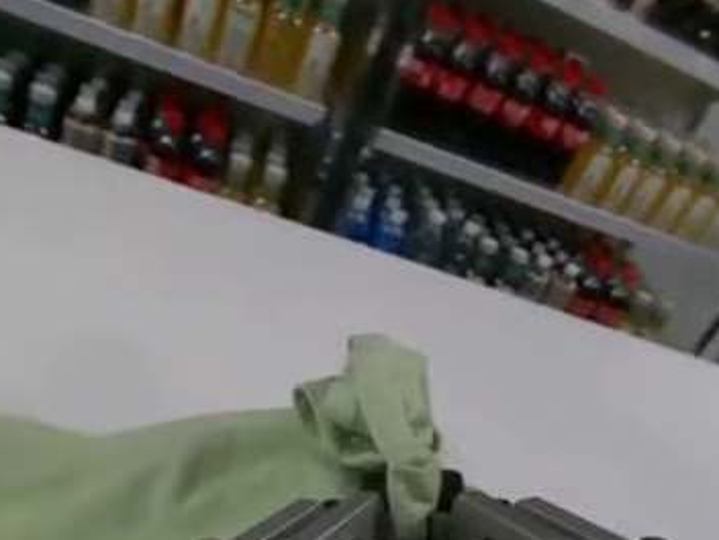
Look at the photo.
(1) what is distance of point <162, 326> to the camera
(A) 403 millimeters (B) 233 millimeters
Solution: (A)
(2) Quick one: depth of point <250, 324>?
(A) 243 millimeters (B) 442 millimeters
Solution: (B)
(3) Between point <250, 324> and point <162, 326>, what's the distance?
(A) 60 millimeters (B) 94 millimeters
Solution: (A)
